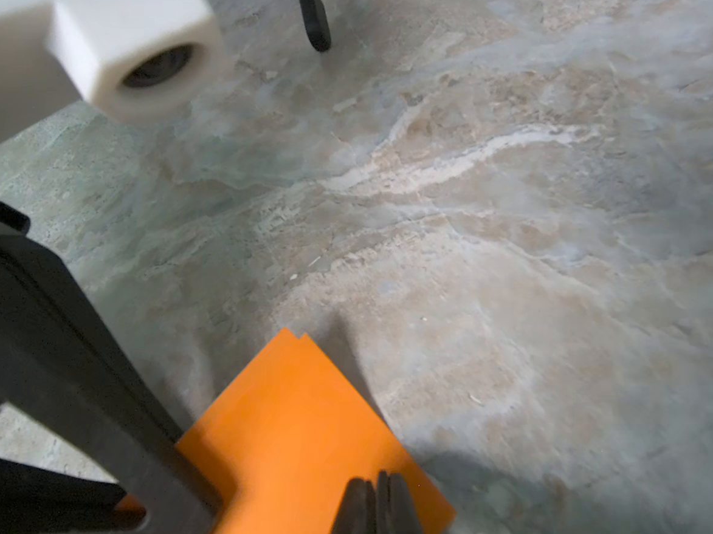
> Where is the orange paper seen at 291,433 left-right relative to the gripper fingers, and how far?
Roughly 2.1 centimetres to the left.
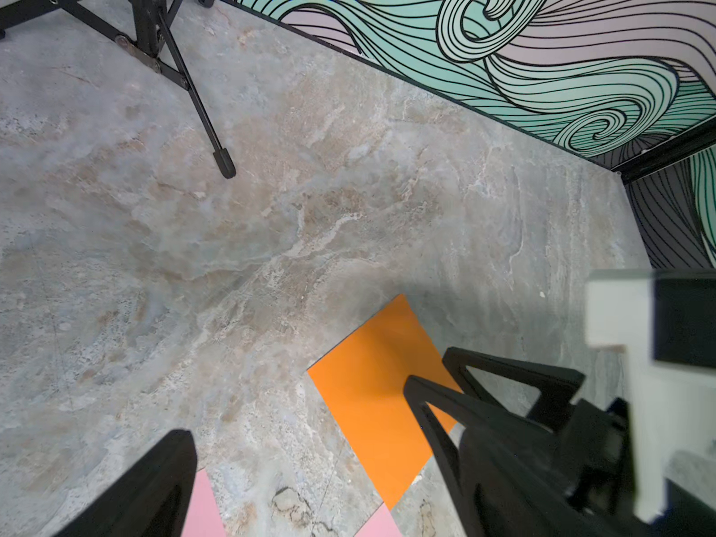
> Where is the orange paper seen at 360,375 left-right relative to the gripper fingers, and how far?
Roughly 2.9 centimetres to the right.
